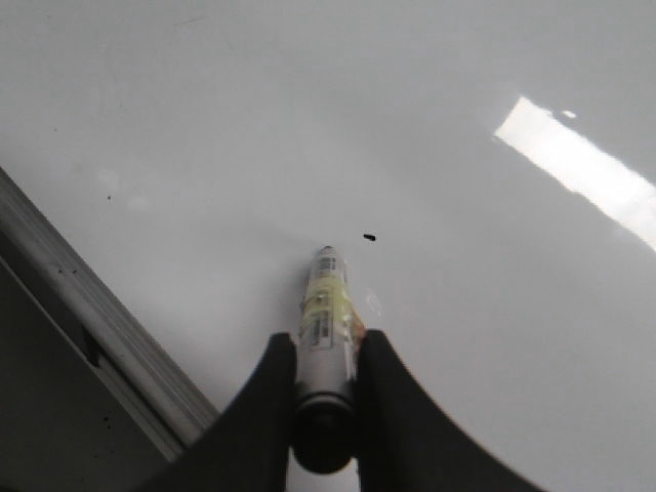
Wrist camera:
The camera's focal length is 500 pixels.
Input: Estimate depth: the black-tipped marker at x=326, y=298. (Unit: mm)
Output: 152
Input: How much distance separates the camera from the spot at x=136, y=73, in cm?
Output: 25.4
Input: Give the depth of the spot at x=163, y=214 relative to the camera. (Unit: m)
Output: 0.244
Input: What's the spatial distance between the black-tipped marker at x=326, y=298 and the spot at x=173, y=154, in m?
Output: 0.135
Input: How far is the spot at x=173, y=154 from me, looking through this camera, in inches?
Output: 9.7
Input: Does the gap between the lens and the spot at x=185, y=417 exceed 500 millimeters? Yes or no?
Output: No.
